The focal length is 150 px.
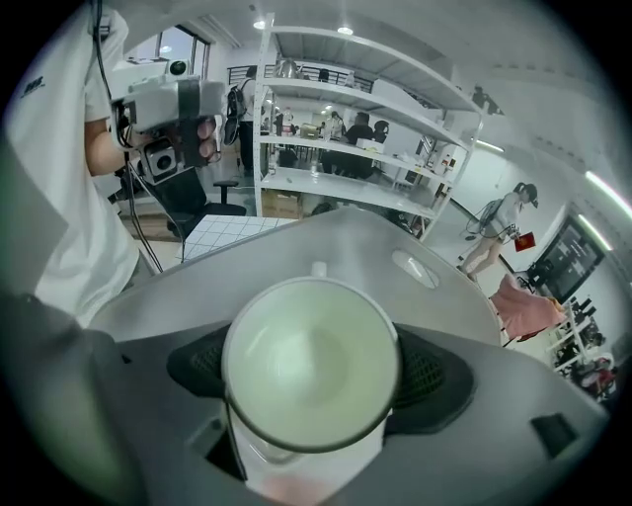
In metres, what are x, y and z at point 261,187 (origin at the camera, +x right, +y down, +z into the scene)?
(-0.471, -0.561, 1.193)

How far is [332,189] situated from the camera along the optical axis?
4.366 ft

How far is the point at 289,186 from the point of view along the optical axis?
121.4 centimetres

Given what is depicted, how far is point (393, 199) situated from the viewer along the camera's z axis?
1.526 meters

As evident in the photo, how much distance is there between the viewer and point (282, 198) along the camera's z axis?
1342 mm

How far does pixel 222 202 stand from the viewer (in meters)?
1.252

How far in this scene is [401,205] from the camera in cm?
144.0

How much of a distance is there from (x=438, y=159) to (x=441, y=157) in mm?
38

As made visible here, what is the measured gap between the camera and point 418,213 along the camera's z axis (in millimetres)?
1454

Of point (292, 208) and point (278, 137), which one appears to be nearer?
point (278, 137)

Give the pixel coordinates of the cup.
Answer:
[312,347]

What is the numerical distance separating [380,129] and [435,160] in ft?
3.062

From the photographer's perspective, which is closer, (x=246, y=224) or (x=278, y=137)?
(x=246, y=224)

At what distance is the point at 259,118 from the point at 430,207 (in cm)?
201.1

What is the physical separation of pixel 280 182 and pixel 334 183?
1.857 feet

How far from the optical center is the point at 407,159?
1.209 meters

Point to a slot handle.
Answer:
(415, 268)

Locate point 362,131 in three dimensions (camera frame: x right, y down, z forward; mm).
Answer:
(630, -1587, 1607)

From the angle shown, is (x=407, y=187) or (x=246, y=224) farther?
(x=407, y=187)
